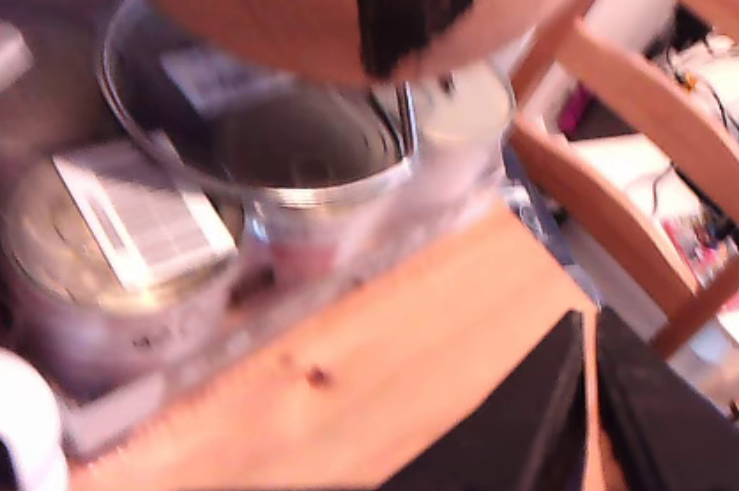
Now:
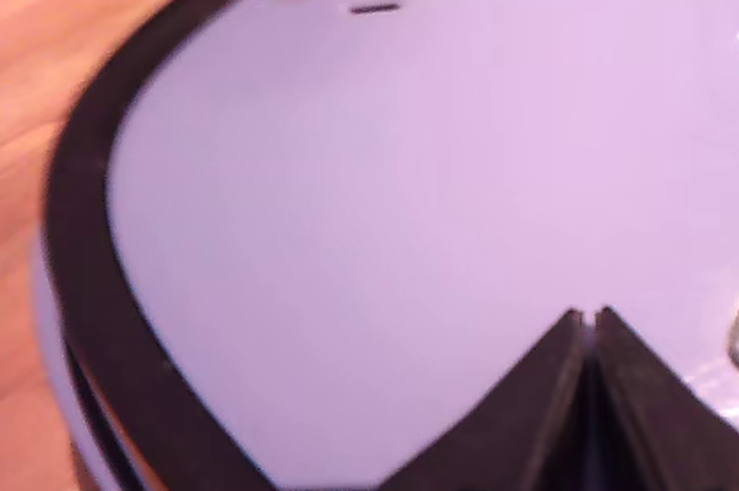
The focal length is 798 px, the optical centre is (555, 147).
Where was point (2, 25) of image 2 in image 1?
[156, 478]
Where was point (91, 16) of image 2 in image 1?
[238, 470]
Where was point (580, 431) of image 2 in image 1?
on the gripper
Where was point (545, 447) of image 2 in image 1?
on the gripper
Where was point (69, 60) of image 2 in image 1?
out of view
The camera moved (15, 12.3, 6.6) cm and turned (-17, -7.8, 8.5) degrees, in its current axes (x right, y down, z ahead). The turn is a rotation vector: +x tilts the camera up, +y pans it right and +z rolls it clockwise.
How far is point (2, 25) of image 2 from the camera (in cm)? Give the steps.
Match in image 1: (156, 478)
Lens distortion: small
Without the rotation = (156, 478) rotated by (17, 7.8, -8.5) degrees = (338, 255)
Shift in x = 338 - 2 = 336 px
Pixels from centre = 338 - 555 = -217 px
Depth = (focal length * move right - pixels from centre * move ahead) / shift = (798 * 15 - (-217) * 6.6) / 336 = (11970 - (-1432.2)) / 336 = 13402.2 / 336 = 39.9 cm
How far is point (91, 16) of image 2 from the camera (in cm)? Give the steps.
Match in image 1: (238, 470)
Lens distortion: small
Without the rotation = (238, 470) rotated by (17, 7.8, -8.5) degrees = (405, 241)
Shift in x = 405 - 91 = 314 px
Pixels from centre = 405 - 555 = -150 px
Depth = (focal length * move right - pixels from centre * move ahead) / shift = (798 * 15 - (-150) * 6.6) / 314 = (11970 - (-990)) / 314 = 12960 / 314 = 41.3 cm
